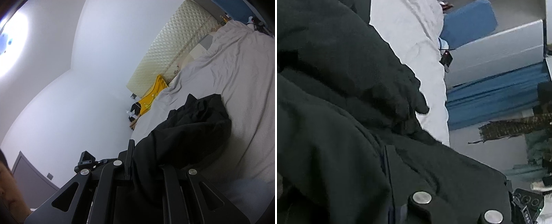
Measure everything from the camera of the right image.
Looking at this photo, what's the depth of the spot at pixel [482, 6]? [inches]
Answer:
Approximately 48.4 inches
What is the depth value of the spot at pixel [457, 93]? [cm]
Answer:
Approximately 233.0 centimetres
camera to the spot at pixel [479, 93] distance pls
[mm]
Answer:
Approximately 2223 millimetres
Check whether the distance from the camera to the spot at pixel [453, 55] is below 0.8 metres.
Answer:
Nope
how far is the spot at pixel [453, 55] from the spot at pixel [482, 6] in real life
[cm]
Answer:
Approximately 52.5 centimetres
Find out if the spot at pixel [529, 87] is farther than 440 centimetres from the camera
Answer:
Nope
